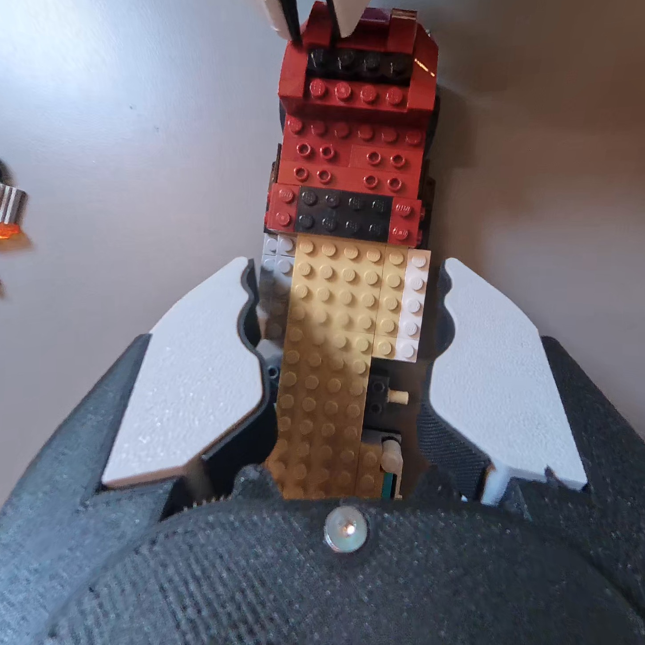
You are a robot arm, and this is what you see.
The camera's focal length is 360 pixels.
The range from the camera to point [530, 506] is 6 centimeters.
Looking at point [300, 232] and point [29, 294], what sits nearer the lens is point [300, 232].
Of point [550, 83] and point [211, 299], the one in front from the camera's view is point [211, 299].
Measured from the camera, point [436, 274] is 14 centimeters away.
From the lens, point [566, 234] is about 13 centimeters away.
